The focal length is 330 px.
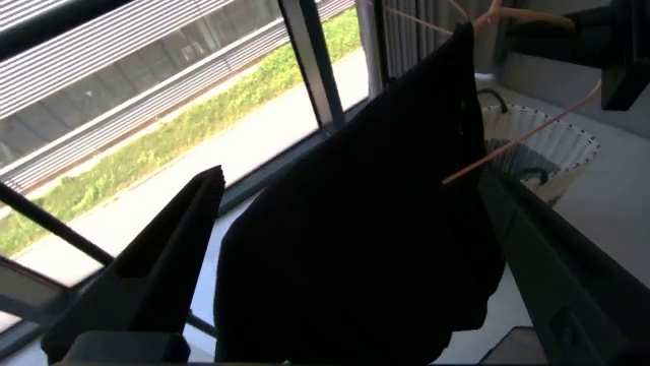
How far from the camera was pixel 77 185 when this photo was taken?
2643 mm

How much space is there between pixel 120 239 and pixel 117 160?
668mm

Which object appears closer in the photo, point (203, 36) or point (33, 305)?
point (33, 305)

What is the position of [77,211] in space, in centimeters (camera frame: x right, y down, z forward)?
(-196.1, 23.5, 264.0)

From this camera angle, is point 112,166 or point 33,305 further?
point 112,166

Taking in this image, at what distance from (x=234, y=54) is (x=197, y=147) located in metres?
0.937

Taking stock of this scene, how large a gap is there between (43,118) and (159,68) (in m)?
0.946

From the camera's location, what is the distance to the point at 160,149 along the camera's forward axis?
116.37 inches

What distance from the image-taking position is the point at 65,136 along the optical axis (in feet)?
8.598

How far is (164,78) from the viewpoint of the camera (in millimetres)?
2970

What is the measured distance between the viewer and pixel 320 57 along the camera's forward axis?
1.007 m

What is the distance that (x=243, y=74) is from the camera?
316.8cm

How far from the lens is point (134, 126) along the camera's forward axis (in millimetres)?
2867

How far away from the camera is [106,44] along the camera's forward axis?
2.565 meters

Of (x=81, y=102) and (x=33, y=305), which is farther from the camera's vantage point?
(x=81, y=102)

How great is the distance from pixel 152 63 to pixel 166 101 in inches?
12.77

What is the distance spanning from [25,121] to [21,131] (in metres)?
0.081

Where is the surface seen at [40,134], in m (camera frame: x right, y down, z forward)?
(-2.157, -0.363, 2.523)

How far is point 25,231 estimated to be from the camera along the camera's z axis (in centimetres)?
246.0

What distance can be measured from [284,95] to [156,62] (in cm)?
115.0

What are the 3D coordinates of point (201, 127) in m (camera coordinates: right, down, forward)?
(-1.137, -0.514, 3.105)
